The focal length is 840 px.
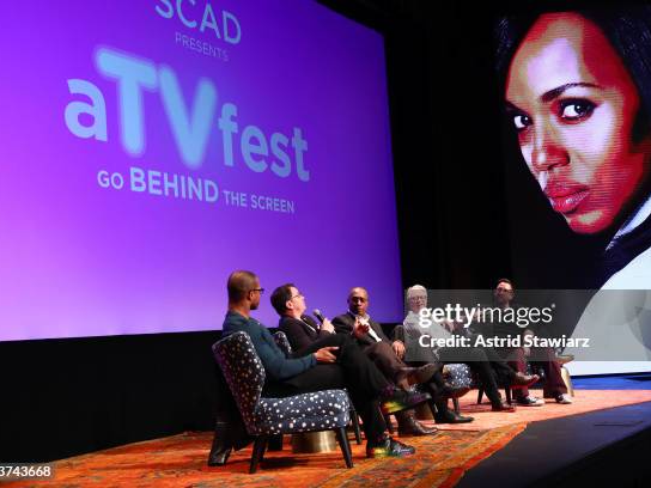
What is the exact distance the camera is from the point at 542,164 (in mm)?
8879

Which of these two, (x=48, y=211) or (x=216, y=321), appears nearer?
(x=48, y=211)

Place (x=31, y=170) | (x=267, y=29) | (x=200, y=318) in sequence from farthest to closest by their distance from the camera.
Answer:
(x=267, y=29) → (x=200, y=318) → (x=31, y=170)

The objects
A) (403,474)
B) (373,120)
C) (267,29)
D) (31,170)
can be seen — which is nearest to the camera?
(403,474)

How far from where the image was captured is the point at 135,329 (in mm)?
5160

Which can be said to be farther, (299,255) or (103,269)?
(299,255)

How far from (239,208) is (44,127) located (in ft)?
5.67

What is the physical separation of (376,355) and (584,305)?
180 inches

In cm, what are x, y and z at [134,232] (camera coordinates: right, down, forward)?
(-118, -7, 521)

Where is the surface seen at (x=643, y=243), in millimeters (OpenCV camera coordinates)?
(3260, -6, 8536)

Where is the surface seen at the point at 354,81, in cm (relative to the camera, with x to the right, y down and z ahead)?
(28, -153, 787)

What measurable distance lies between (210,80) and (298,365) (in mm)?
2938

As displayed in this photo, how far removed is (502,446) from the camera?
4.13m

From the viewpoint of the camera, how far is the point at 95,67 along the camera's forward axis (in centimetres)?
507

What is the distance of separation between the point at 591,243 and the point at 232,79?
4397 millimetres

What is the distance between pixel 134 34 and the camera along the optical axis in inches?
213

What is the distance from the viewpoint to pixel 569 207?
876 centimetres

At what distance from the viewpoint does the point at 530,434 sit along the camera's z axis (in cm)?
454

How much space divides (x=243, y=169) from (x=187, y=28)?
1074 millimetres

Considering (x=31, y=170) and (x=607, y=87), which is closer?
(x=31, y=170)

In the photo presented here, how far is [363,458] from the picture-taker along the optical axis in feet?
13.0

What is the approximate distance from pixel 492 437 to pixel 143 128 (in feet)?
9.36

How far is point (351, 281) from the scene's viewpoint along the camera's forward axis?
7283 mm
